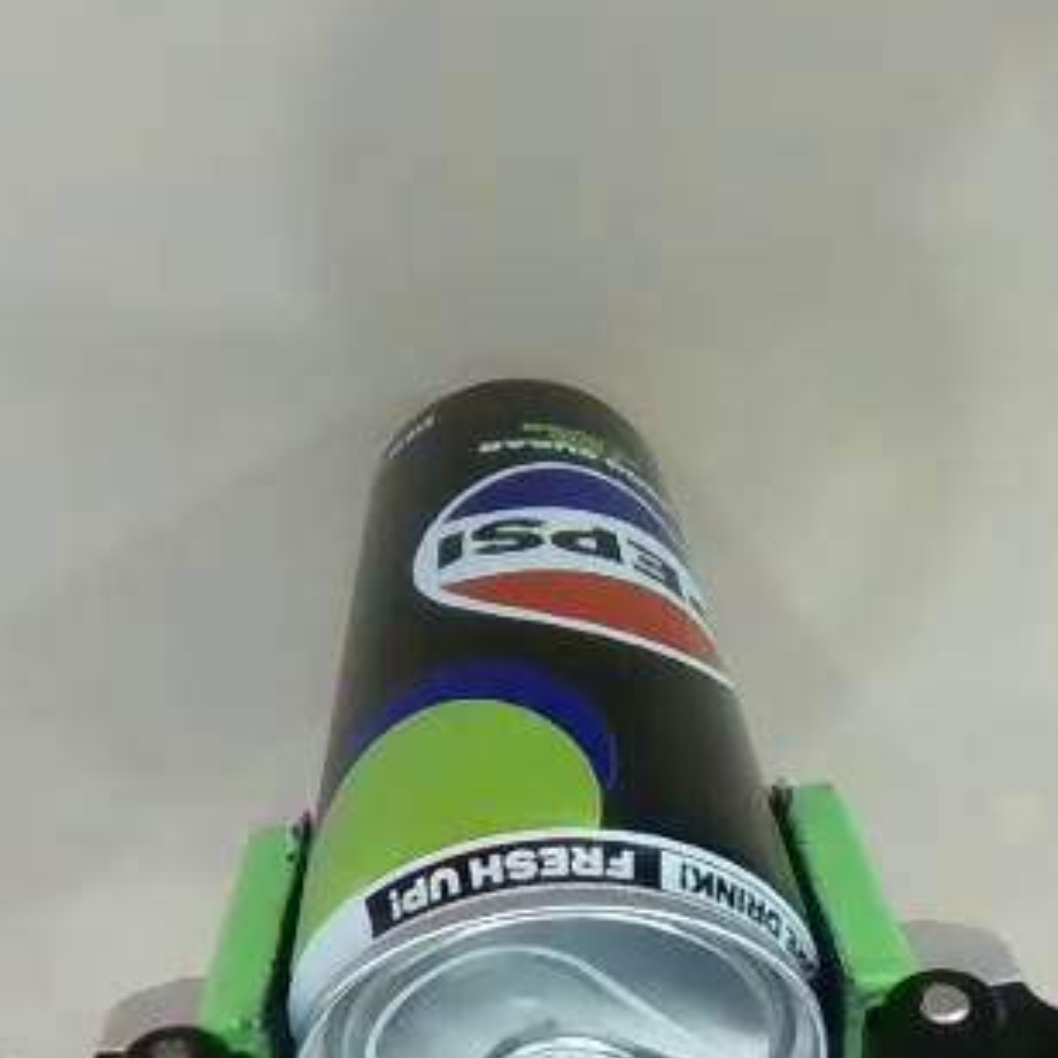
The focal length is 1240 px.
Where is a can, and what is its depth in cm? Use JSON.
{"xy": [553, 1008], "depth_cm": 10.9}
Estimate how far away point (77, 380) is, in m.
0.236
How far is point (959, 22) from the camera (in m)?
0.213
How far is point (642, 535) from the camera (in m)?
0.175
